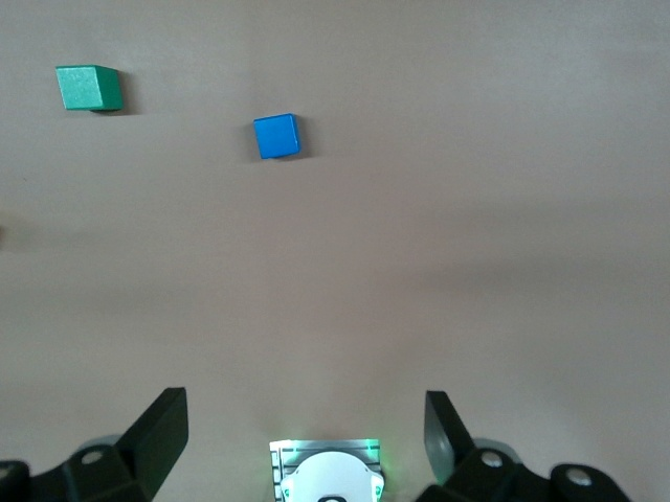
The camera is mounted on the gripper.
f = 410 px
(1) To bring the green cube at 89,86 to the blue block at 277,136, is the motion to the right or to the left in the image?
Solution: Right.
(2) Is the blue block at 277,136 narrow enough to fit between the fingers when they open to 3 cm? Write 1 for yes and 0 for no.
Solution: 0
